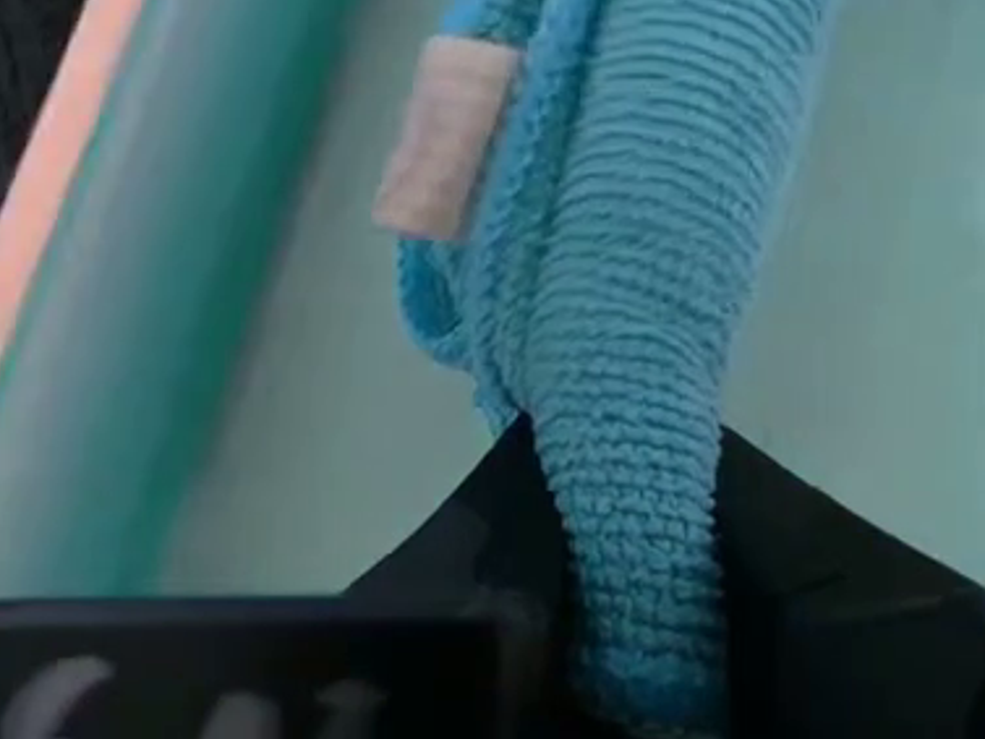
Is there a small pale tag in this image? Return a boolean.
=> True
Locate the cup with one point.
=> Not in the image.
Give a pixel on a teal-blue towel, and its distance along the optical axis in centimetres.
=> (636, 142), 8.8 centimetres
